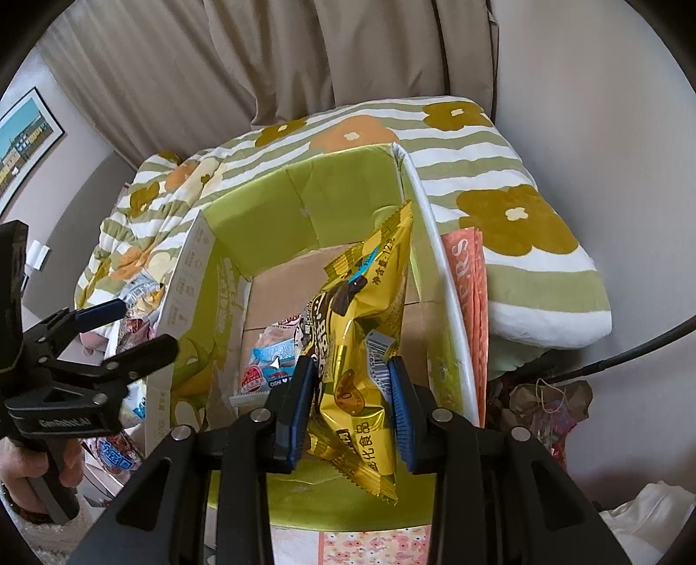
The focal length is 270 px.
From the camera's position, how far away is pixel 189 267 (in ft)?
0.855

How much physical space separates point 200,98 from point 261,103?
0.376 meters

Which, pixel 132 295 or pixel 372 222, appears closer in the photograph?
pixel 372 222

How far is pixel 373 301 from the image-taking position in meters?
0.103

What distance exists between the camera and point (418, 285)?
27.9 cm

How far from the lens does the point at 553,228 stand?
0.396m

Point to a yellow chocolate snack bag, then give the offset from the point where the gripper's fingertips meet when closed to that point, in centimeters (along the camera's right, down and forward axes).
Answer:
(361, 313), offset (0.4, -3.0, -2.8)

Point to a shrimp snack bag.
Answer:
[270,361]

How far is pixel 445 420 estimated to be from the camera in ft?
0.238

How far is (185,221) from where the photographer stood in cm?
86.3

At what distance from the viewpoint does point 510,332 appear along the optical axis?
13.99 inches

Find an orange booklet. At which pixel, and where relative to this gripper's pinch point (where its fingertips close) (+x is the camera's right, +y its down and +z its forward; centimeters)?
(470, 304), offset (11.5, -2.9, 10.9)

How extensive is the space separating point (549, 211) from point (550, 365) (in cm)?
35.1

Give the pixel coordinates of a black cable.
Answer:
(609,365)

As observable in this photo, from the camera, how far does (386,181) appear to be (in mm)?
270

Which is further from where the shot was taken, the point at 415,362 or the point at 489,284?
the point at 489,284

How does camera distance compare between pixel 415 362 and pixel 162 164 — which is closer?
pixel 415 362

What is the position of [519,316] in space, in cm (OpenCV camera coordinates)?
(25.6, 3.0, 34.3)

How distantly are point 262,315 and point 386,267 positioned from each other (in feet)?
0.840

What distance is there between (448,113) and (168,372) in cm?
106.7

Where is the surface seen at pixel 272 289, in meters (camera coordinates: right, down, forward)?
(-0.101, -0.010, 0.341)
